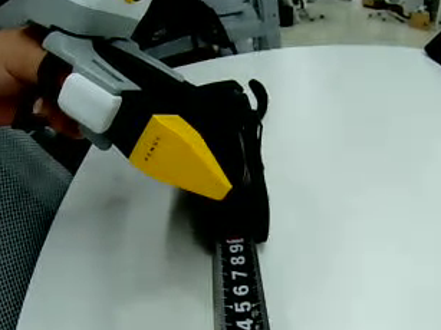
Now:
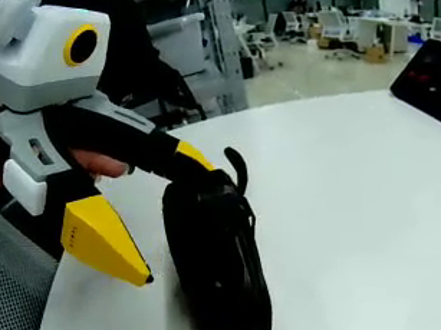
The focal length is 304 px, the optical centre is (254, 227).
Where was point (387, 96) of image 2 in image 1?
[420, 55]
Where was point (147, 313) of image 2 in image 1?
[150, 222]
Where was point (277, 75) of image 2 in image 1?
[317, 26]
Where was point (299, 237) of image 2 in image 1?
[309, 166]
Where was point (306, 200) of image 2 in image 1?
[322, 134]
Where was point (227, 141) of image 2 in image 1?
[254, 74]
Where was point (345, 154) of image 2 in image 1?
[369, 99]
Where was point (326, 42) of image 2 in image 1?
[371, 1]
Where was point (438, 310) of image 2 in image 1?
[438, 258]
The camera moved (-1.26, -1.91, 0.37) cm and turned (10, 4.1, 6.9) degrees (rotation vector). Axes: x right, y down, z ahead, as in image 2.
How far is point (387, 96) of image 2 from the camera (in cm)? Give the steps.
In image 1: (420, 55)
Lens distortion: too large to triangulate
Depth by eye ≈ 48.4 cm
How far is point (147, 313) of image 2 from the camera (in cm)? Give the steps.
In image 1: (150, 222)
Lens distortion: too large to triangulate
Depth by eye ≈ 20.6 cm
